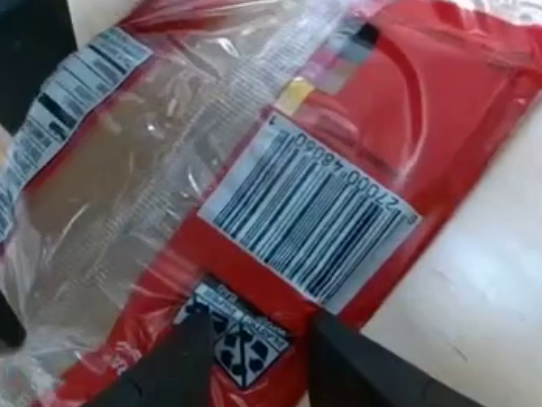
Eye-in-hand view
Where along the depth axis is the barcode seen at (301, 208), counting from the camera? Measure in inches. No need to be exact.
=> 4 inches.
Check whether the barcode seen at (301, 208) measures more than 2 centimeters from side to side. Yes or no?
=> Yes
